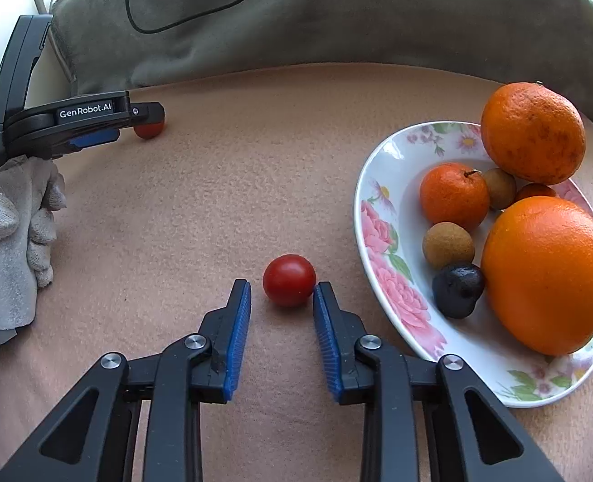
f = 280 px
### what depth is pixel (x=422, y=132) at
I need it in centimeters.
15.8cm.

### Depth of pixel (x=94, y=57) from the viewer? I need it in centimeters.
24.7cm.

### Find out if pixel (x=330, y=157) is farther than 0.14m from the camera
Yes.

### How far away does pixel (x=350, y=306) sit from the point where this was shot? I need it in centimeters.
13.1cm.

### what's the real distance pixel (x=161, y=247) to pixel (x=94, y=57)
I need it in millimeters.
331mm.

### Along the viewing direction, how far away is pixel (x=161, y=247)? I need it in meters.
0.161m.

